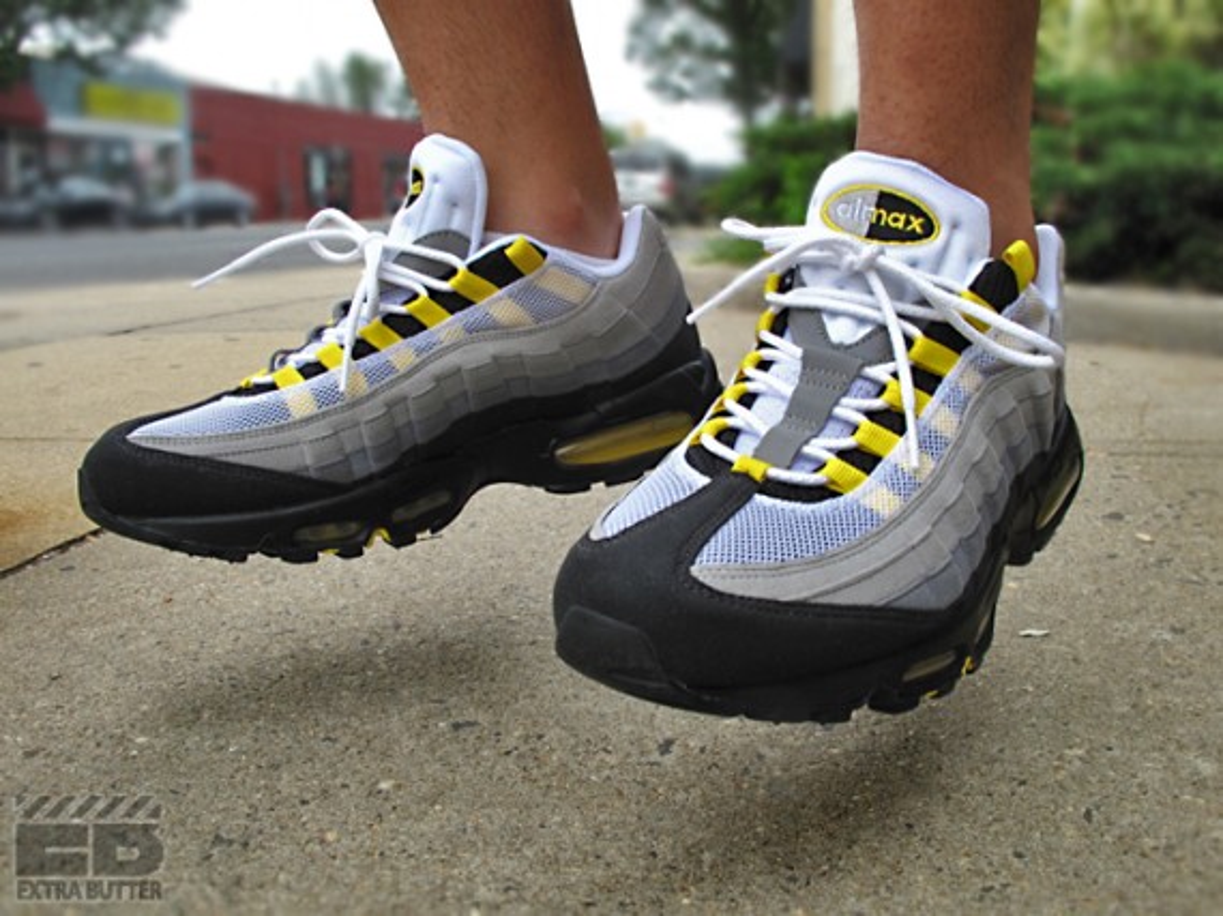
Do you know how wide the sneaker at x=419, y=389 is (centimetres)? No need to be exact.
about 13 centimetres

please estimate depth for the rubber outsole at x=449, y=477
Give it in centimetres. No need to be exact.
about 74 centimetres

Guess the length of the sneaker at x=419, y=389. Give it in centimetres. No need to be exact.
about 26 centimetres

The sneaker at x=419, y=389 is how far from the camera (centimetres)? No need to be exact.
about 73 centimetres

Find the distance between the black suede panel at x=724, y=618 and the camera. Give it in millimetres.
about 585 millimetres

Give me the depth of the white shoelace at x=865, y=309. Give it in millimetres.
about 640 millimetres

